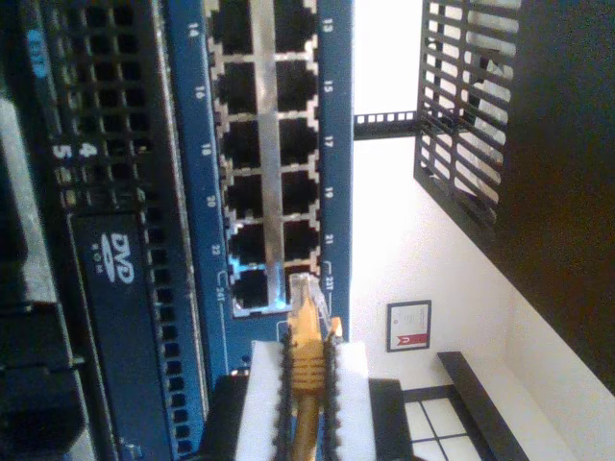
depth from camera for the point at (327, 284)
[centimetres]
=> Approximately 17.1 cm.
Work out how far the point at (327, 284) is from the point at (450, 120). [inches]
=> Just about 15.5 in.
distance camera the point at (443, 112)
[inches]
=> Maybe 21.3 in.
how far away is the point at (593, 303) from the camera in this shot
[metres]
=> Its depth is about 0.323 m.
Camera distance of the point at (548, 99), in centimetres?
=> Roughly 34.8 cm.
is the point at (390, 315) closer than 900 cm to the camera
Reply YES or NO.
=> YES
